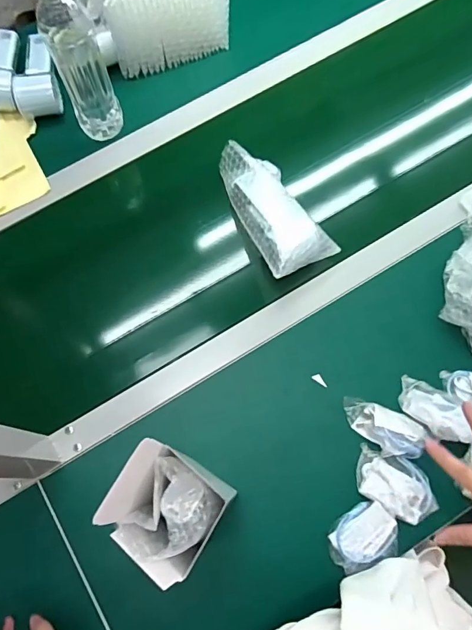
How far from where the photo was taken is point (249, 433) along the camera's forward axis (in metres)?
0.58

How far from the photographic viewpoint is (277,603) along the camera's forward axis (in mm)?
507

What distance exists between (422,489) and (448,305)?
224mm

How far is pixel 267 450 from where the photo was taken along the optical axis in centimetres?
57.3

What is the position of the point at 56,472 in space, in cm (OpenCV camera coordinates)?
(-22.2, 19.5, 53.4)

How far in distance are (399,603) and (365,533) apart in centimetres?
11.5

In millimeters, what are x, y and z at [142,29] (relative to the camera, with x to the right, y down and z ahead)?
(-136, -409, 680)

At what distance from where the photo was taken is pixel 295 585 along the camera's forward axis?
511 millimetres

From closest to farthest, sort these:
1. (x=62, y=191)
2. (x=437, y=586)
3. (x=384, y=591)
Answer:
(x=384, y=591), (x=437, y=586), (x=62, y=191)

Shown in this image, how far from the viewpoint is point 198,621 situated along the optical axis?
1.612 ft

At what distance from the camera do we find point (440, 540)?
0.42 meters

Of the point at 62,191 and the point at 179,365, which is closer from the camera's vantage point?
the point at 179,365

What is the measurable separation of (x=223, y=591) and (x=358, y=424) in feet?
0.85

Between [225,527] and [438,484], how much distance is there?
0.26 meters

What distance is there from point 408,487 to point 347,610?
198 millimetres

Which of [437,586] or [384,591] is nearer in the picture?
[384,591]

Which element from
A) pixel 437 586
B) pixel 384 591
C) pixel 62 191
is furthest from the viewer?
pixel 62 191

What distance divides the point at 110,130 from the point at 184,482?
558 millimetres

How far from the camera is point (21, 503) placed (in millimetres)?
517

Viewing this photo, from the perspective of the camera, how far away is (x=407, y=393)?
1.829 feet

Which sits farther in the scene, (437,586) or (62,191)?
(62,191)

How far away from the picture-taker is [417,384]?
22.02 inches

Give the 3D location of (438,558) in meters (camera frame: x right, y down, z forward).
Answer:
(0.246, 0.298, 0.529)
